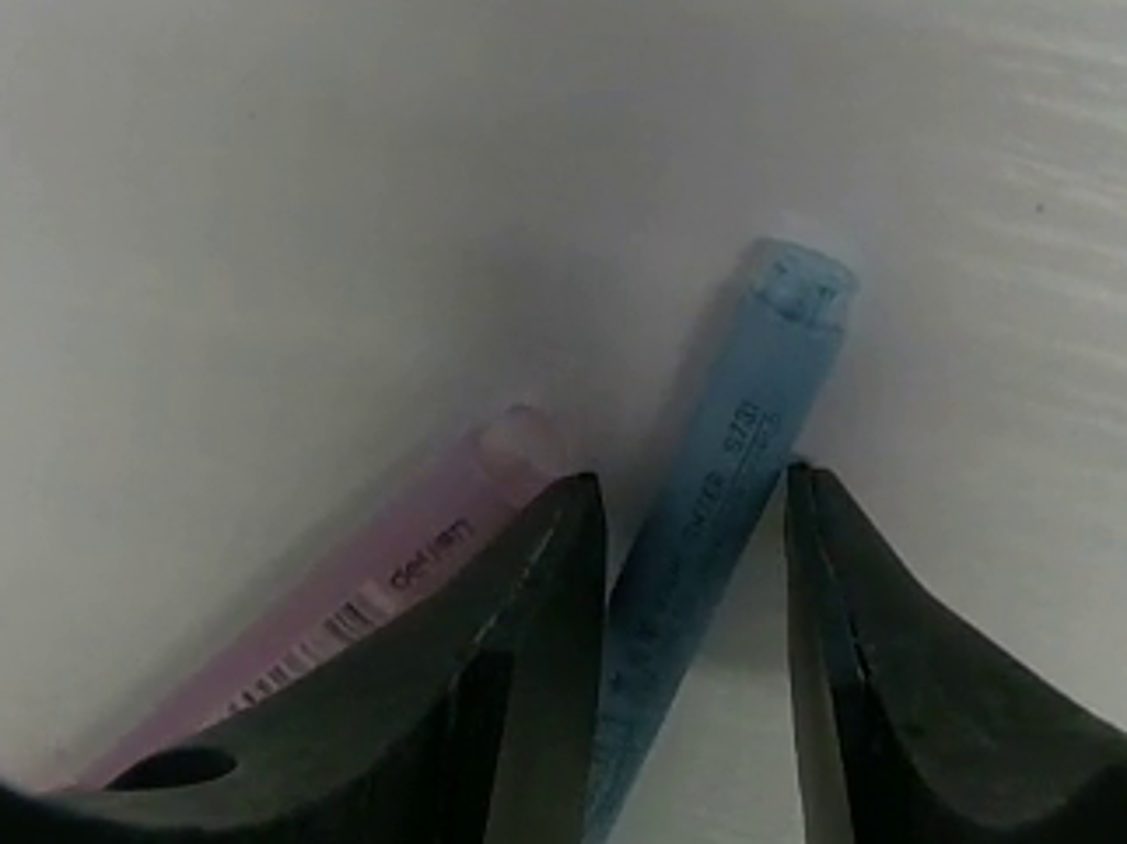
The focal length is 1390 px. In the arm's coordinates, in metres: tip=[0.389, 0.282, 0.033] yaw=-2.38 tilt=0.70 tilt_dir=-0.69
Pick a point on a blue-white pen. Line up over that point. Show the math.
Blue-white pen: at (771, 369)
Where the gripper would land: (693, 503)
Error right in the image ≈ 0.009 m
Error up in the image ≈ 0.015 m
Image right, in the arm's axes = (cos(yaw), sin(yaw)) = (cos(-2.38), sin(-2.38)) = (-0.724, -0.690)
Image up, in the arm's axes = (-sin(yaw), cos(yaw)) = (0.690, -0.724)
Move = error right * image right + error up * image up = 0.009 * (-0.724, -0.690) + 0.015 * (0.690, -0.724) = (0.004, -0.017) m
Target = tip + move = (0.389, 0.282) + (0.004, -0.017) = (0.393, 0.265) m
Distance to move = sqrt(0.004^2 + (-0.017)^2) = 0.017 m
Lined up before moving (within 0.02 m)? 0.017 < 0.02, so yes
